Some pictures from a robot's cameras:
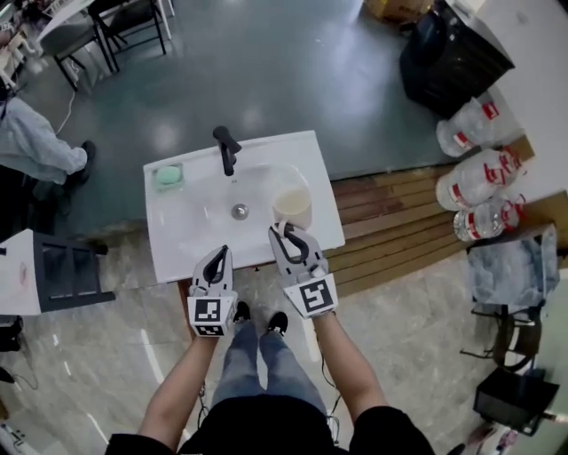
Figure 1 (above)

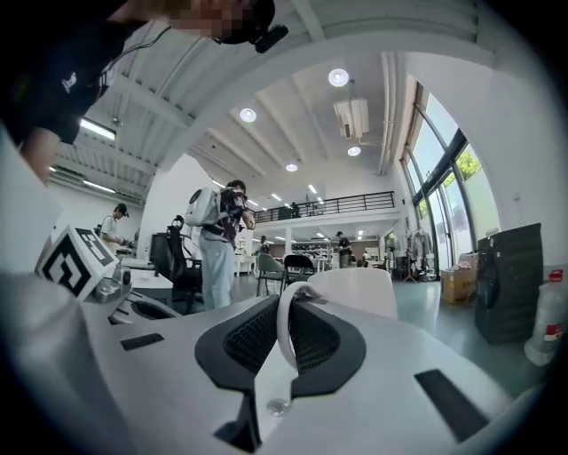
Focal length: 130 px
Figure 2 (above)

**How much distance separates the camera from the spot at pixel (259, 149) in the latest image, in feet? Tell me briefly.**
18.8 ft from the camera.

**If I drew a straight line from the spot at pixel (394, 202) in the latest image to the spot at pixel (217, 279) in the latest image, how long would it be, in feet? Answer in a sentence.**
My estimate is 21.7 ft.

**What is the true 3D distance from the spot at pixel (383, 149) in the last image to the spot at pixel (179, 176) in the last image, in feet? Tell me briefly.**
About 21.8 ft apart.

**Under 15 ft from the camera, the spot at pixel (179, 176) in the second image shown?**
yes

